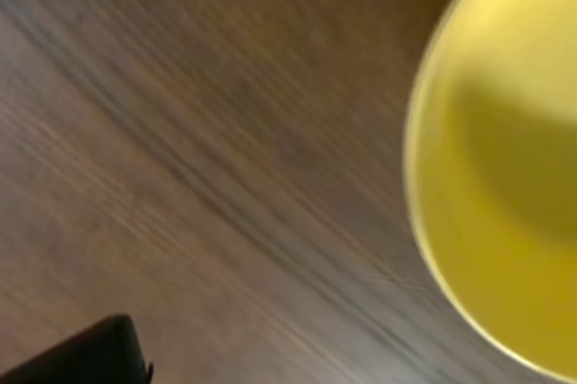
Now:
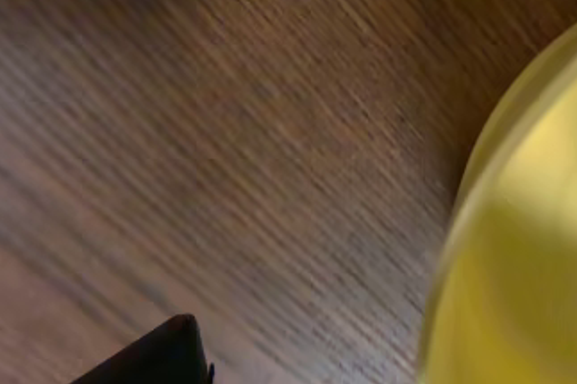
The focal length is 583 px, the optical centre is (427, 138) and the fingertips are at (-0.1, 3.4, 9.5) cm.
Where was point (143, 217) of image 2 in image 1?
[219, 106]
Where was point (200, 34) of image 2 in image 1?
out of view
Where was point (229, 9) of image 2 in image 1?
out of view
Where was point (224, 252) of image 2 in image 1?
[276, 132]
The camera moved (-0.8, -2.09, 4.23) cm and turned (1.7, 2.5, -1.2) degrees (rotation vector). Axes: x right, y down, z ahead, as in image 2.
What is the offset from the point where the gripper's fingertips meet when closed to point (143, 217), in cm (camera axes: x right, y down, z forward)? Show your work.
In image 1: (219, 106)
Lens distortion: small
With the camera's turn undone = (219, 106) rotated by (-1.7, -2.5, 1.2) degrees = (191, 118)
Parallax in y = 118 - 217 = -99 px
Pixels from centre = 118 - 138 = -20 px
Depth = (focal length * move down - pixels from centre * move ahead) / parallax = (583 * (-2.09) - (-20) * 4.23) / (-99) = (-1218.47 - (-84.6)) / (-99) = -1133.87 / (-99) = 11.5 cm
Right of the camera = (x - centre x) * depth / focal length = (143 - 427) * 11.5 / 583 = -5.6 cm
Down from the camera = (y - centre y) * depth / focal length = (217 - 138) * 11.5 / 583 = 1.6 cm
From the fingertips = (right, down, depth) - fingertips = (-5.6, 1.6, 11.5) - (-0.1, 3.4, 9.5) = (-5.5, -1.8, 2.0) cm
Between the fingers? no
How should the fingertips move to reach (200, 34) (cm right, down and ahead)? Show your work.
In image 1: out of view, so can't triangulate
Estimated depth ~ 10.3 cm
Right of the camera = (x - centre x) * depth / focal length = (200 - 427) * 10.3 / 583 = -4.0 cm
Down from the camera = (y - centre y) * depth / focal length = (34 - 138) * 10.3 / 583 = -1.8 cm
From the fingertips = (right, down, depth) - fingertips = (-4.0, -1.8, 10.3) - (-0.1, 3.4, 9.5) = (-3.9, -5.2, 0.8) cm
Between the fingers? no
